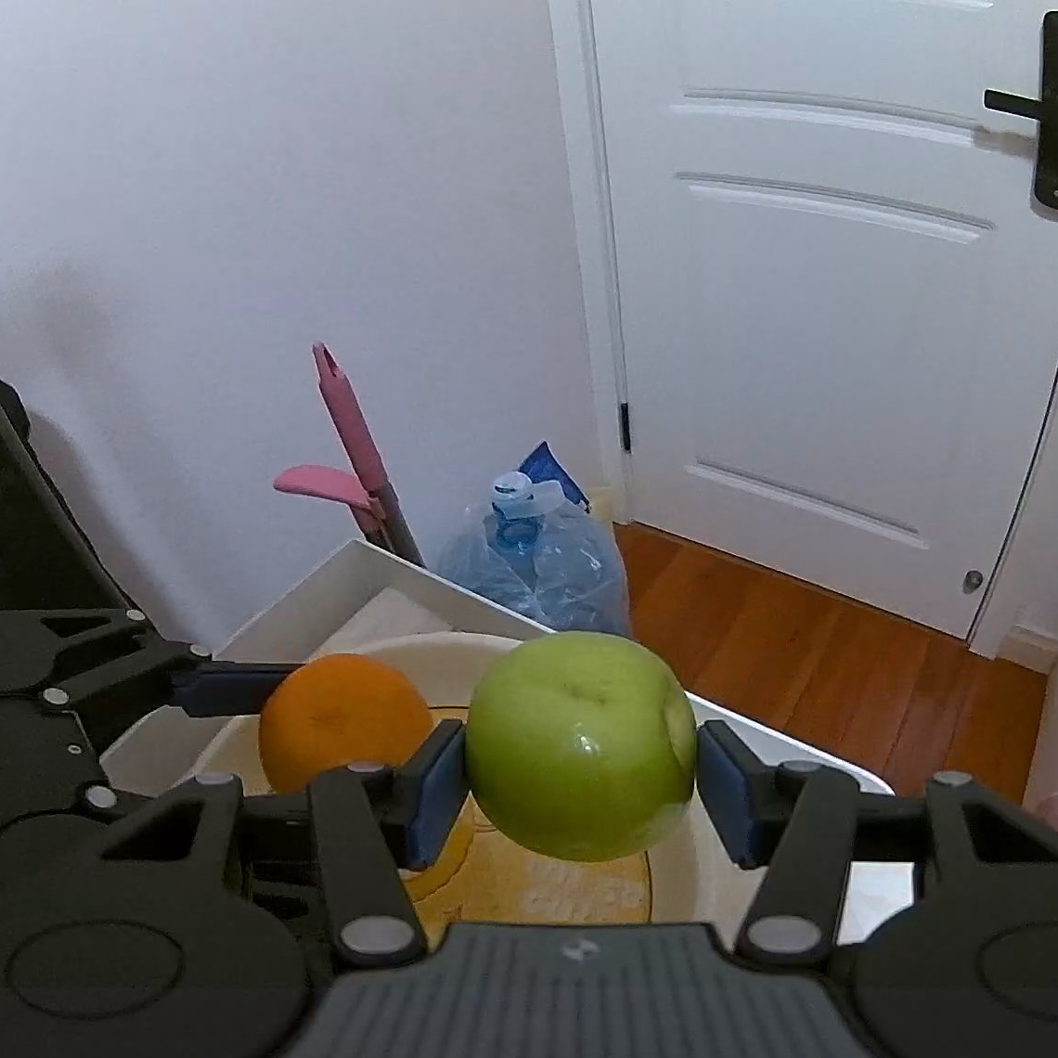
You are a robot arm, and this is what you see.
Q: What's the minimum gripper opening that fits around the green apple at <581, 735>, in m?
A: about 0.043 metres
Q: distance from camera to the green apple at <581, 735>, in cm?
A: about 11.8 centimetres
